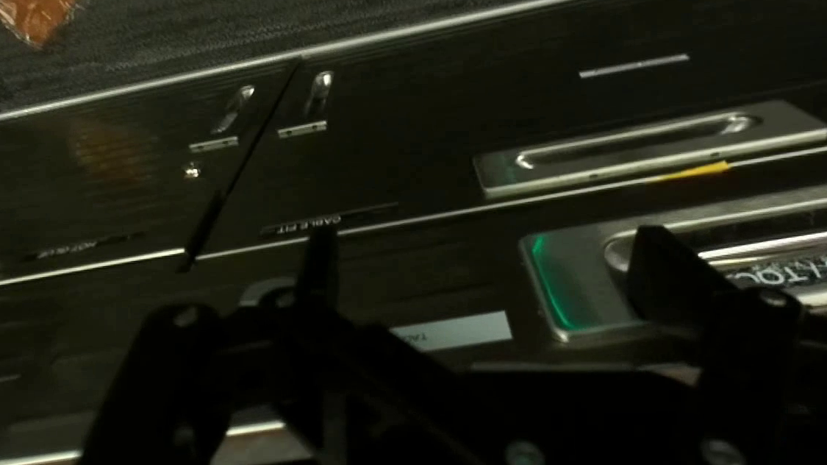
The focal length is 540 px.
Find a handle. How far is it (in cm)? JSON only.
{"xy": [650, 148], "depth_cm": 31.6}
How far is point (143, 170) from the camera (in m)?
0.445
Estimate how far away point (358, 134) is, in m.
0.424
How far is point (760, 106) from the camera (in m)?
0.329
